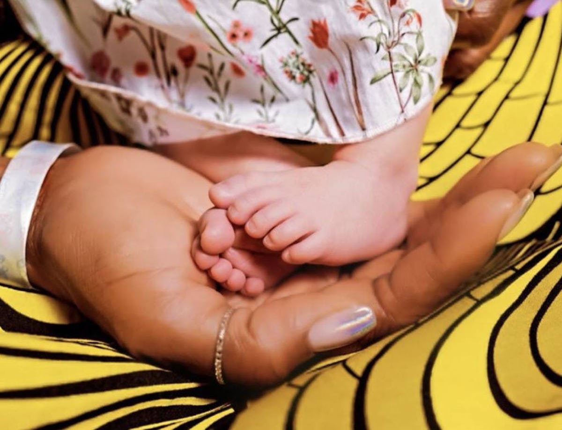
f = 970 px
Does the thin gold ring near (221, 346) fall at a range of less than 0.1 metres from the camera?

no

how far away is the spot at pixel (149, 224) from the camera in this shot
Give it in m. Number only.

0.281

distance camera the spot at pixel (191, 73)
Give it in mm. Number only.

324

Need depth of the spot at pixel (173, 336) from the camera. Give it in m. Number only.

0.265

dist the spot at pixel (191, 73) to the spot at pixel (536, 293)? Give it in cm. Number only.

13.7

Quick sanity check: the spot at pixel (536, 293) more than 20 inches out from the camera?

no

